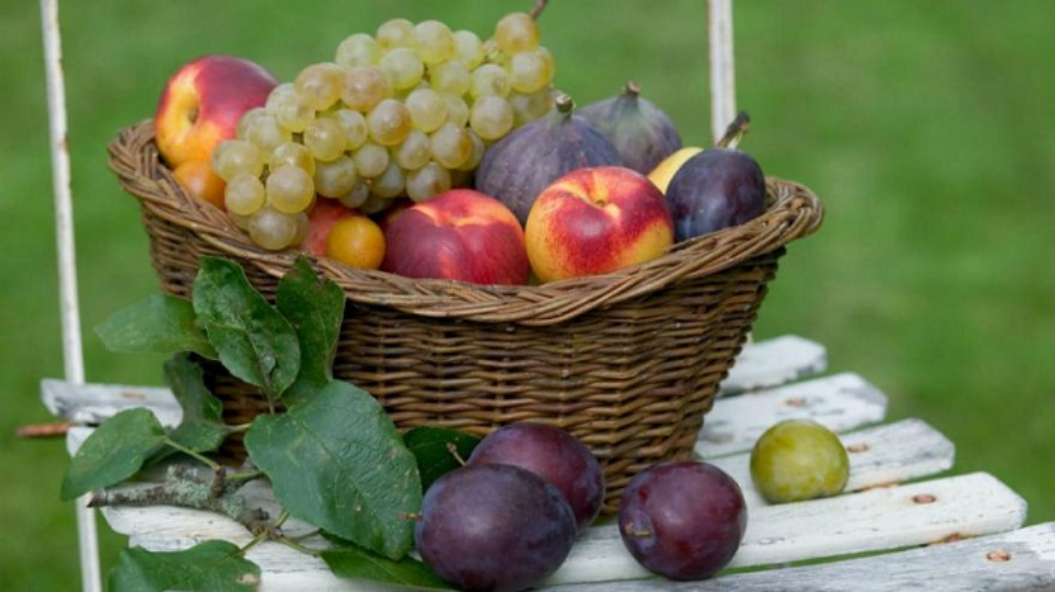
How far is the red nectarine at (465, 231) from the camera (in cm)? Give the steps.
Endpoints: (384, 231), (525, 245)
Physical size ≈ 5.7 cm
Size in pixels = sqrt((525 - 384)^2 + (245 - 231)^2) = 142 px
Focal length ≈ 4220 px
Depth = focal length * physical size / size in pixels = 4220 * 5.7 / 142 = 169.4 cm
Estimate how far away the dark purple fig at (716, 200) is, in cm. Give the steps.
Endpoints: (667, 202), (764, 175)
Physical size ≈ 4.0 cm
Size in pixels = sqrt((764 - 667)^2 + (202 - 175)^2) = 101 px
Depth = focal length * physical size / size in pixels = 4220 * 4.0 / 101 = 167.1 cm
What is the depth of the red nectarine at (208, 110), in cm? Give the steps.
Endpoints: (257, 64), (166, 162)
Physical size ≈ 5.6 cm
Size in pixels = sqrt((257 - 166)^2 + (162 - 64)^2) = 134 px
Depth = focal length * physical size / size in pixels = 4220 * 5.6 / 134 = 176.4 cm
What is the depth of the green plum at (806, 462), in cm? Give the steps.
Endpoints: (749, 461), (849, 461)
Physical size ≈ 4.1 cm
Size in pixels = 849 - 749 = 100 px
Depth = focal length * physical size / size in pixels = 4220 * 4.1 / 100 = 173.0 cm
